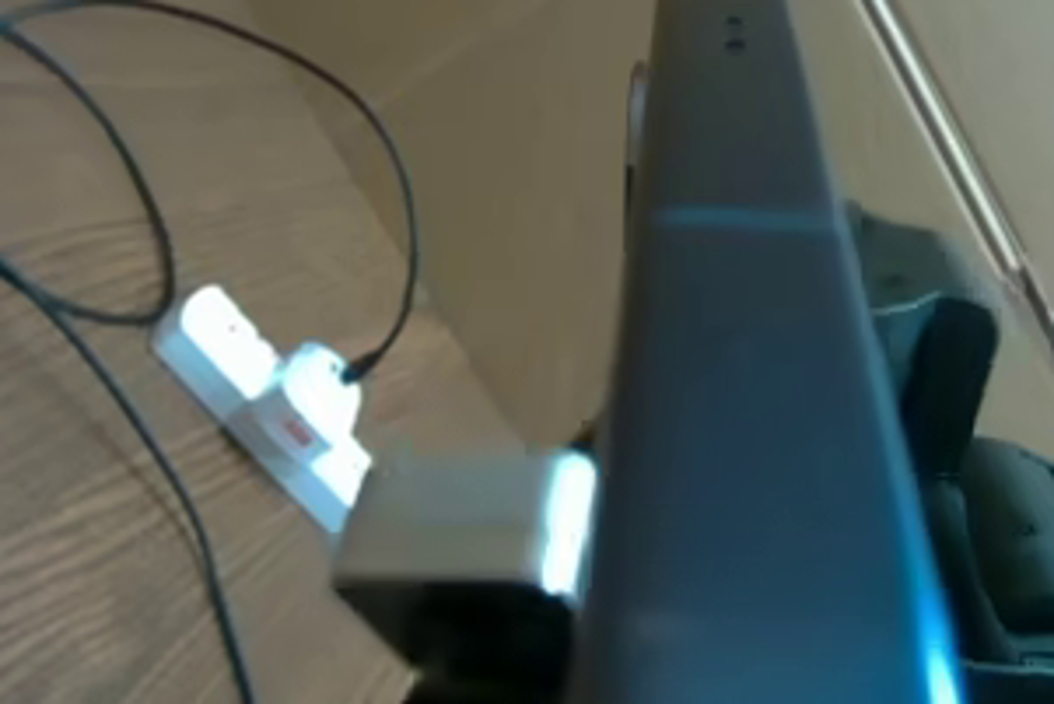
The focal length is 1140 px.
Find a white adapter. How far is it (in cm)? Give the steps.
Position in the image: (281, 401)
Opposite edges: (236, 439), (327, 347)
Size in pixels = √((327 − 236)² + (439 − 347)²) = 129 px
True size ≈ 7.0 cm
Depth = focal length × true size ÷ size in pixels = 1140 × 7.0 ÷ 129 = 61.9 cm
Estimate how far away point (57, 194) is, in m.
0.589
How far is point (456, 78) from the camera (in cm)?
94.1
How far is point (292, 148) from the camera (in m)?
0.883
